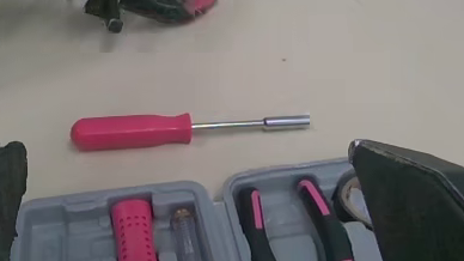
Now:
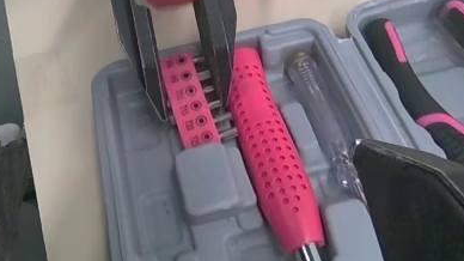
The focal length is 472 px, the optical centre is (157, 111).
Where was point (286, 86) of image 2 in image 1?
[170, 235]
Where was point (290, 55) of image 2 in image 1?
[174, 210]
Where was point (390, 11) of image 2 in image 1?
[258, 181]
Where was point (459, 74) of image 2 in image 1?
[304, 241]
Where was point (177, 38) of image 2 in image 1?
[90, 185]
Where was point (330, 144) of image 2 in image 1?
out of view
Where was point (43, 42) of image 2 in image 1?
out of view
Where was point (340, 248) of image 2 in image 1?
out of view
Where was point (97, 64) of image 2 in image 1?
hidden
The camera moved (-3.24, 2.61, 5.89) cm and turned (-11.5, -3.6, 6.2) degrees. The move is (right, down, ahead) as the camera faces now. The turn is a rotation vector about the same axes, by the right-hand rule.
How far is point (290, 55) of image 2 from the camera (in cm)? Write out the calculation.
In image 1: (174, 210)
Lens distortion: small
With the camera's turn undone = (174, 210) rotated by (11.5, 3.6, -6.2) degrees = (209, 110)
Disparity in x = 209 − 290 = -81 px
Pixels from centre = 209 − 157 = 52 px
Depth = (focal length × move right − pixels from centre × move ahead) ÷ disparity = (472 × (-3.24) − 52 × 5.89) ÷ (-81) = (-1529.28 − 306.28) ÷ (-81) = -1835.56 ÷ (-81) = 22.7 cm
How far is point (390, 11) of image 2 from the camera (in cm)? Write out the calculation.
In image 1: (258, 181)
Lens distortion: small
With the camera's turn undone = (258, 181) rotated by (11.5, 3.6, -6.2) degrees = (291, 73)
Disparity in x = 291 − 390 = -99 px
Pixels from centre = 291 − 157 = 134 px
Depth = (focal length × move right − pixels from centre × move ahead) ÷ disparity = (472 × (-3.24) − 134 × 5.89) ÷ (-99) = (-1529.28 − 789.26) ÷ (-99) = -2318.54 ÷ (-99) = 23.4 cm
